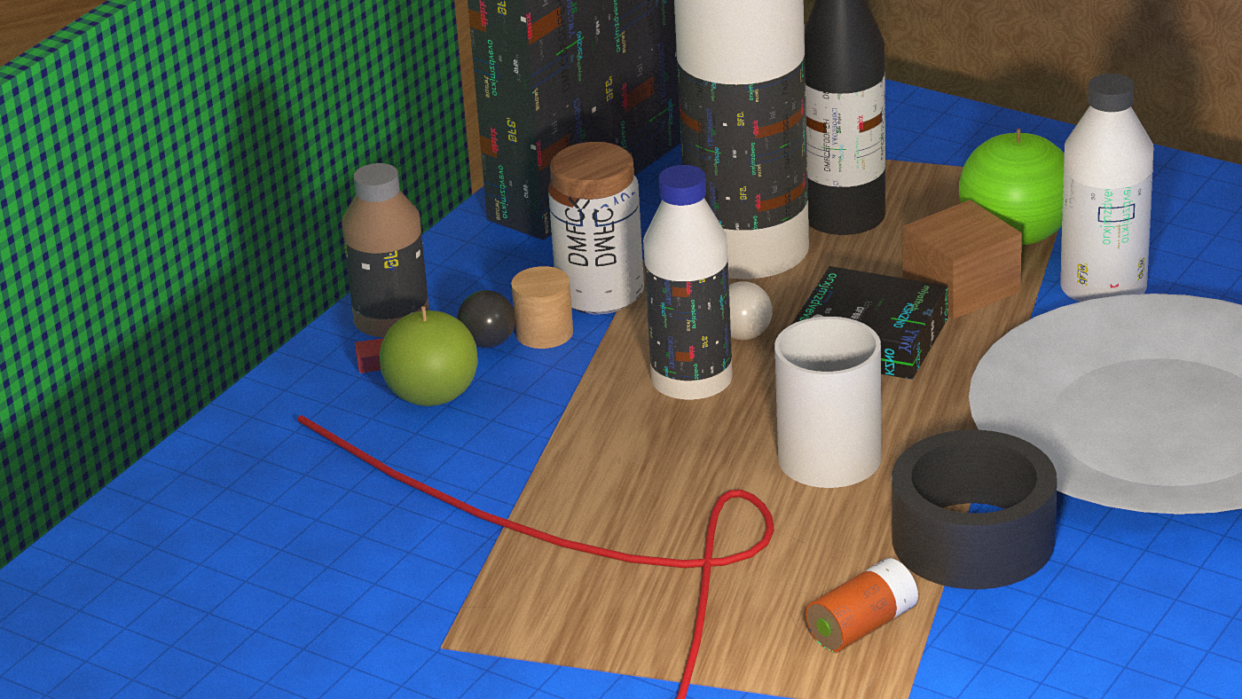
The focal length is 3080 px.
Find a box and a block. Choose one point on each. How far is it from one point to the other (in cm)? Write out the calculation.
Box: pixel (886, 311), depth ≈ 206.7 cm
Block: pixel (964, 255), depth ≈ 208.6 cm
Offset in the image plane ≈ 6.7 cm
Depth offset = 208.6 − 206.7 = 1.9 cm
Distance = √(offset in the image plane² + depth offset²) = √(6.7² + 1.9²) = 7.0 cm
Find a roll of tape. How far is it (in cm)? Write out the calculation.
Location: (968, 536)
Opposite edges: (892, 509), (1056, 509)
Apparent size = 1056 − 892 = 164 px
Physical size ≈ 9.8 cm
Distance = focal length × physical size ÷ apparent size = 3080 × 9.8 ÷ 164 = 184.0 cm
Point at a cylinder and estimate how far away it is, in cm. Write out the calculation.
Location: (542, 307)
Opposite edges: (539, 267), (545, 348)
Apparent size = √((545 − 539)² + (348 − 267)²) = 81 px
Physical size ≈ 5.5 cm
Distance = focal length × physical size ÷ apparent size = 3080 × 5.5 ÷ 81 = 209.1 cm
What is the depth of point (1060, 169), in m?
2.147
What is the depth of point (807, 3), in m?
2.526
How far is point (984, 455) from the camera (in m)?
1.907
